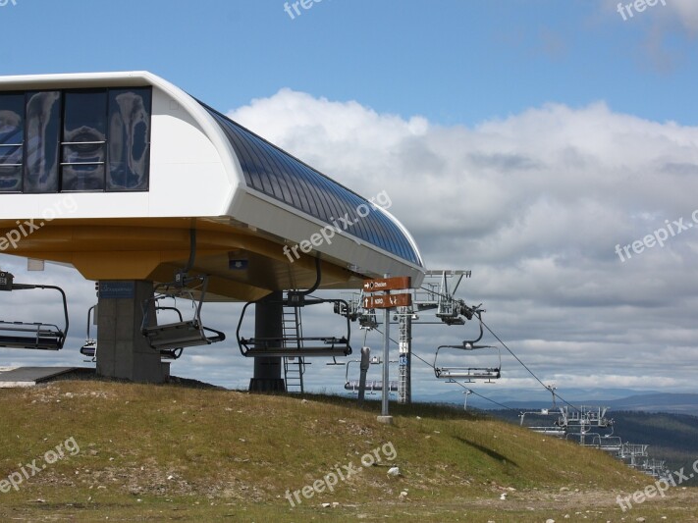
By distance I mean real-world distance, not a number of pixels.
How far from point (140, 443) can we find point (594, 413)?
43532mm

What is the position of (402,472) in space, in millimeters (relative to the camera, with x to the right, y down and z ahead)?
(1383, 5508, 28627)

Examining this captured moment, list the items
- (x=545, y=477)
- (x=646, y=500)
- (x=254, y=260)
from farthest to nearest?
(x=254, y=260), (x=545, y=477), (x=646, y=500)

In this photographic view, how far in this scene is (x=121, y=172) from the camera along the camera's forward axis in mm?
33423

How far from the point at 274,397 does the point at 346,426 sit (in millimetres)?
3279

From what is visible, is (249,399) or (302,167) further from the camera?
(302,167)

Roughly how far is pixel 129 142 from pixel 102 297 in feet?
20.1

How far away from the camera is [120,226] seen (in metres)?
34.8

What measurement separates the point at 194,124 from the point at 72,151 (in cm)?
402

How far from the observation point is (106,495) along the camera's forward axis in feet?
77.5

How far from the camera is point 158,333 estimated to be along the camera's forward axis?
35.7 m

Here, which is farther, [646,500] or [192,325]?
[192,325]

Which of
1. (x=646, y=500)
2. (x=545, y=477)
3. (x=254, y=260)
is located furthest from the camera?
(x=254, y=260)

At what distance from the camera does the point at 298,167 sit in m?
41.4

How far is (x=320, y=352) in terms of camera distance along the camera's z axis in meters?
39.7

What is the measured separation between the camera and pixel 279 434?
29.8 meters

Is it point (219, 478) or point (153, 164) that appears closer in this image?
point (219, 478)

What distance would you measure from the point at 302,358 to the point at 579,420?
2545 cm

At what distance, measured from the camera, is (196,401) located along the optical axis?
3199 cm

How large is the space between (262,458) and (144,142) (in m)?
11.1

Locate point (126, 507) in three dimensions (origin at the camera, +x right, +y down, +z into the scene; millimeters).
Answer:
(-4457, 4928, 22004)

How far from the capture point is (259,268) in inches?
1602

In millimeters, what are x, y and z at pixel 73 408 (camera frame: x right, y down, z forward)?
(-7512, 4010, 29976)
